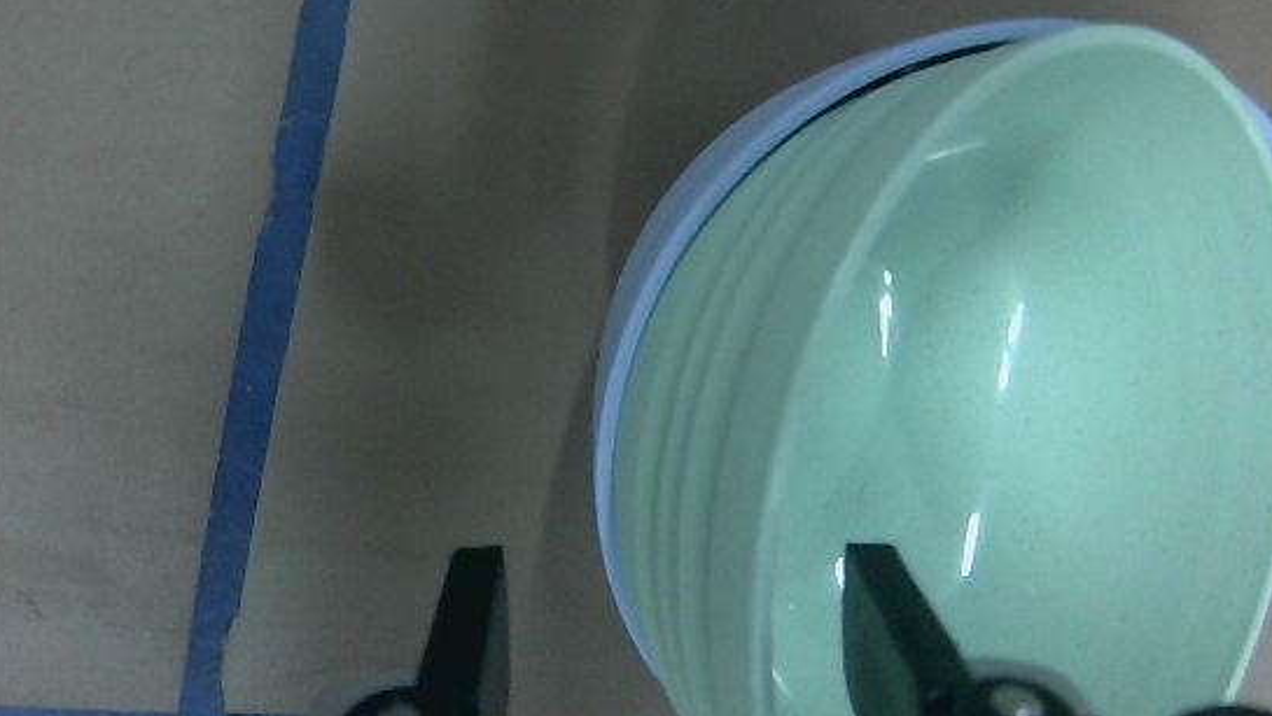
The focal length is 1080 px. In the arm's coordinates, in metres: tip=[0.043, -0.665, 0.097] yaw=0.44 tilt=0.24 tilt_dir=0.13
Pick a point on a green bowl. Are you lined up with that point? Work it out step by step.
Green bowl: pixel (986, 332)
Going straight down, the gripper lands at: (673, 606)
Error right in the image ≈ 0.099 m
Error up in the image ≈ 0.012 m
Image right, in the arm's axes = (cos(yaw), sin(yaw)) = (cos(0.44), sin(0.44)) = (0.905, 0.426)
Image up, in the arm's axes = (-sin(yaw), cos(yaw)) = (-0.426, 0.905)
Move = error right * image right + error up * image up = 0.099 * (0.905, 0.426) + 0.012 * (-0.426, 0.905) = (0.084, 0.053) m
Goal = tip + move = (0.043, -0.665) + (0.084, 0.053) = (0.127, -0.612) m
Distance to move = sqrt(0.084^2 + 0.053^2) = 0.099 m
Lined up (within 0.02 m)? 0.099 >= 0.02, so no
